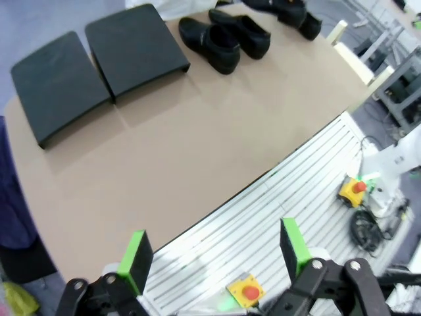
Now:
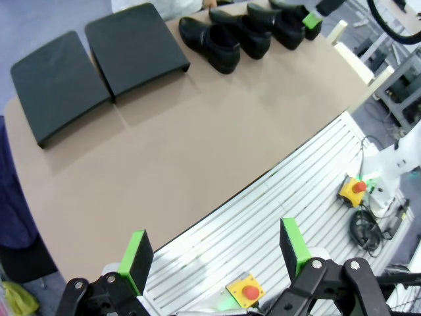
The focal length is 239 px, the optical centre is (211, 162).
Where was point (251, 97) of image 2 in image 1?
[251, 97]
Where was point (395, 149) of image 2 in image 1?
[395, 149]
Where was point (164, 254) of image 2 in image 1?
[164, 254]
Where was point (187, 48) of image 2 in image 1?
[187, 48]
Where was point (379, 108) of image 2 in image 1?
[379, 108]
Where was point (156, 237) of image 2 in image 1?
[156, 238]
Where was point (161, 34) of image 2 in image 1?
[161, 35]
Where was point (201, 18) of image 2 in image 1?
[201, 18]
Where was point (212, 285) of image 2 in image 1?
[212, 285]
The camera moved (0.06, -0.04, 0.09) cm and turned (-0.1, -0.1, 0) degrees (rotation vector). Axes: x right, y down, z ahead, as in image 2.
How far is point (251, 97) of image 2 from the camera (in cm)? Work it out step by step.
Same point in image 1: (251, 97)
Lens distortion: small
Corrected for the turn = (251, 97) rotated by (0.1, 0.1, 0) degrees = (251, 97)
Shift in x = 251 - 251 = 0 px, too small to triangulate
Depth by eye ≈ 66.2 cm
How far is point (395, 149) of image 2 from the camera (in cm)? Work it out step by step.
Same point in image 1: (395, 149)
Lens distortion: too large to triangulate
Depth by eye ≈ 63.8 cm
